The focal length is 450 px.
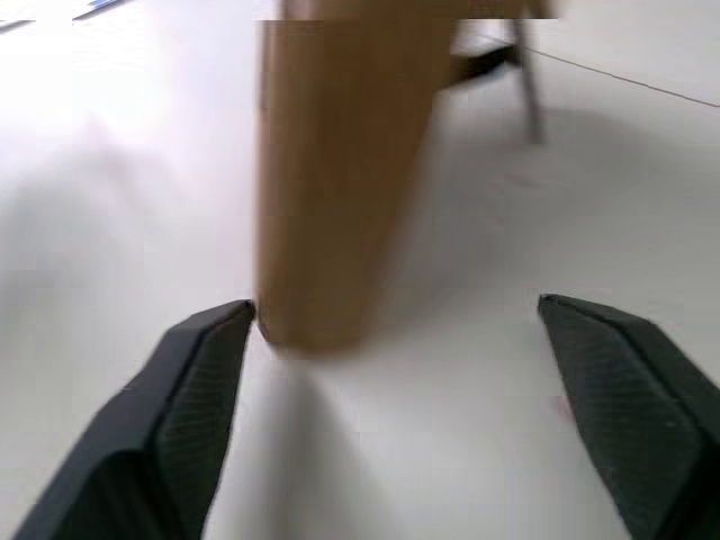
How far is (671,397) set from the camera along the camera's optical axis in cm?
6.2

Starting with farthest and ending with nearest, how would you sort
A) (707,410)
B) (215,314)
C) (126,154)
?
(126,154), (215,314), (707,410)

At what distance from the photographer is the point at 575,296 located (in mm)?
104

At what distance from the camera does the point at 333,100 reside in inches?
3.01

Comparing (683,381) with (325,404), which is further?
(325,404)

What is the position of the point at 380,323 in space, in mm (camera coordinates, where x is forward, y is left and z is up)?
(115, -7, -14)

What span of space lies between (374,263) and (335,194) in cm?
1.7

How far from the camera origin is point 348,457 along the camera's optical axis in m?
0.094

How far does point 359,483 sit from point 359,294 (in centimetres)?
3.9

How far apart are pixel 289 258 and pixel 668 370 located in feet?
0.230

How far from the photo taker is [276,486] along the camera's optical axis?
0.092 m

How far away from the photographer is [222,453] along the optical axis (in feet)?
0.251

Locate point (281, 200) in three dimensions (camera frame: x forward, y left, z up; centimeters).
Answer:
(9.1, 1.5, 1.4)

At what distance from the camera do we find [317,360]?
0.358ft

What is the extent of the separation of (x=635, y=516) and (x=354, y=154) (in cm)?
7.5

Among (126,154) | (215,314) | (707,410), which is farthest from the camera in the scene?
(126,154)

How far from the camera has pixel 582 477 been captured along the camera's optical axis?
81mm

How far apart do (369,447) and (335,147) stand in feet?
0.205

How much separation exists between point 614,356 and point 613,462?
1.8 centimetres

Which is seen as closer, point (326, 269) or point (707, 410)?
point (707, 410)

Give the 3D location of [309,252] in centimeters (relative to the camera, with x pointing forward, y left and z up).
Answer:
(9.5, 0.9, 0.4)

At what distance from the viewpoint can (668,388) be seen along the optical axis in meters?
0.063

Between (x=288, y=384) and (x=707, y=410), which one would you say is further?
(x=288, y=384)
